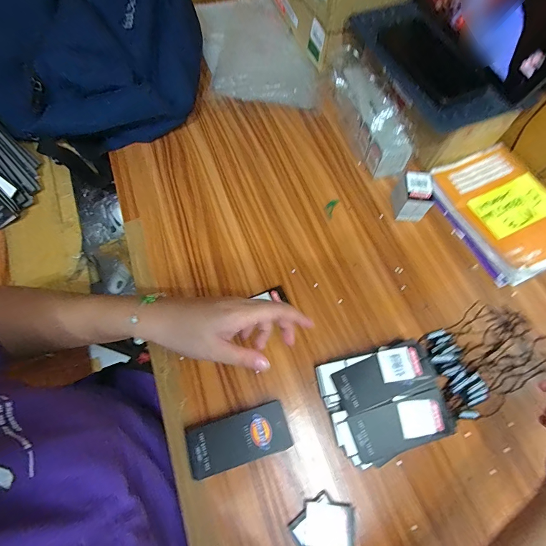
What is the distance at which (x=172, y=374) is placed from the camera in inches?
15.42

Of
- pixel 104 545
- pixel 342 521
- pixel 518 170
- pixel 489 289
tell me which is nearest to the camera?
pixel 104 545

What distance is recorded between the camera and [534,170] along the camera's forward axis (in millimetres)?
495

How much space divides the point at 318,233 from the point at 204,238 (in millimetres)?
169

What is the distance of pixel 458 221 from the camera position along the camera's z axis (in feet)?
1.590

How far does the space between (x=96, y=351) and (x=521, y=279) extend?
28.59 inches

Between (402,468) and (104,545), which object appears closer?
(104,545)

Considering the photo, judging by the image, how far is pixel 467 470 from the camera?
1.170ft

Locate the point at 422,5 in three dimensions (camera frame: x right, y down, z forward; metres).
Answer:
(0.238, -0.426, 0.508)

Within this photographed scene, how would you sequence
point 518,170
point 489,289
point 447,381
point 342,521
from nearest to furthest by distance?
1. point 342,521
2. point 447,381
3. point 489,289
4. point 518,170

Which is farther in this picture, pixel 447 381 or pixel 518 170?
pixel 518 170

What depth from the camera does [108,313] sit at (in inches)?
11.80

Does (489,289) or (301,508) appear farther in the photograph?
(489,289)

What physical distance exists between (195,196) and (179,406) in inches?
11.95

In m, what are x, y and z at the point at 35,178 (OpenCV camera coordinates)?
(-0.367, -0.145, 0.493)

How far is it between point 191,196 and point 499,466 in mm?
527

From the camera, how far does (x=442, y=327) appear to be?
0.418 meters

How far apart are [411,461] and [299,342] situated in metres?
0.180

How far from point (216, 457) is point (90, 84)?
0.549m

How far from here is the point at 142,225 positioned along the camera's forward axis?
473 millimetres

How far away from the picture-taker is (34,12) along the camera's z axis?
1.711ft

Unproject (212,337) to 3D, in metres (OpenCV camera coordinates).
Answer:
(-0.054, 0.058, 0.284)

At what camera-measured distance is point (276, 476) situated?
34.9 cm
